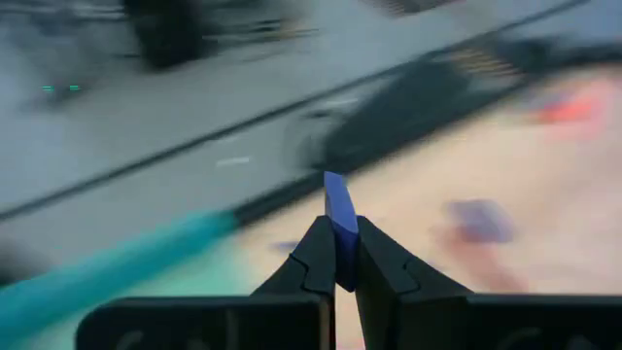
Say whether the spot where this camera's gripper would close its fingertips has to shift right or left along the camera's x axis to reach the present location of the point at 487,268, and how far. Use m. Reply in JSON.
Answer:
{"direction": "right", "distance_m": 0.154}

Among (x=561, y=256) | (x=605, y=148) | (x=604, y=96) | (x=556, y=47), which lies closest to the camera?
(x=561, y=256)

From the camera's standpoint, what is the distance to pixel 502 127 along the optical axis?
1.382ft

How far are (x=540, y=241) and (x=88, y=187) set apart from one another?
1.64 m

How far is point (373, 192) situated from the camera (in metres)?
0.35

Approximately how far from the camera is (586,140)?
403 mm

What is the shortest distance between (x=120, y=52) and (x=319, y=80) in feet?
3.73

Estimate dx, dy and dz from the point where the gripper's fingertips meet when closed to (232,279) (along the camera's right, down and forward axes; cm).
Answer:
(-8.5, 7.4, 18.1)

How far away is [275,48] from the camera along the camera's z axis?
77.14 inches

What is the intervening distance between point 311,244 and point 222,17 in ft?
6.67

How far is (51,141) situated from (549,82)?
6.670 feet

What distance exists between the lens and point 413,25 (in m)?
2.21

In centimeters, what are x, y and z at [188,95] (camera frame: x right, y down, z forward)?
(-71.7, -47.5, 179.4)

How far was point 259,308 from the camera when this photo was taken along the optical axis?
0.04m

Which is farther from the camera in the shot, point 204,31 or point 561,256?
point 204,31

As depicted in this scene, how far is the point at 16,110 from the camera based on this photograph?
1.78 m

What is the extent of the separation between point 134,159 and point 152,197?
25.3cm

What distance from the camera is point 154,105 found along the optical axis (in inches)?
68.93

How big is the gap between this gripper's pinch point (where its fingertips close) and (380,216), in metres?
0.23

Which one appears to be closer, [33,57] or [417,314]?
[417,314]

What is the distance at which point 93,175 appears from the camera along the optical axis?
1422 millimetres

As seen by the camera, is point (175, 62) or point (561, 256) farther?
point (175, 62)

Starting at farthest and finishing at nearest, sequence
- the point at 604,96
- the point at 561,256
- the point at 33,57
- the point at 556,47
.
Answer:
1. the point at 33,57
2. the point at 556,47
3. the point at 604,96
4. the point at 561,256

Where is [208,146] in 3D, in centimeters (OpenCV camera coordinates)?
(-51.6, -15.9, 154.6)

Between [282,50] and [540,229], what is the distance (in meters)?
1.97

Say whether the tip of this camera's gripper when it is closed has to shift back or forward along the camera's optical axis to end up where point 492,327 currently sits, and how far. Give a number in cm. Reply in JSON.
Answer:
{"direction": "back", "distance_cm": 7.4}

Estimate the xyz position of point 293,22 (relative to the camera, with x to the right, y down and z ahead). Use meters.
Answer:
(-0.136, -1.038, 2.087)
